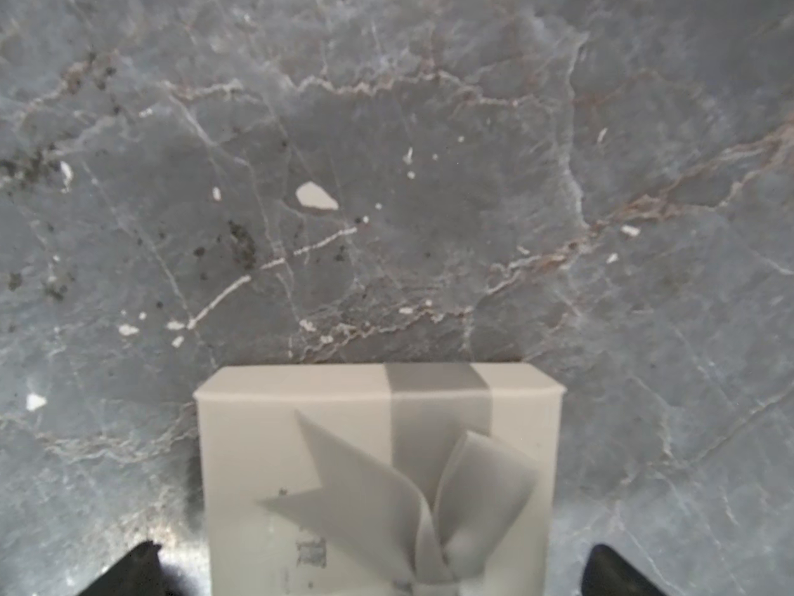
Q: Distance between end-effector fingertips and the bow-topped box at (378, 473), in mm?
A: ~23 mm
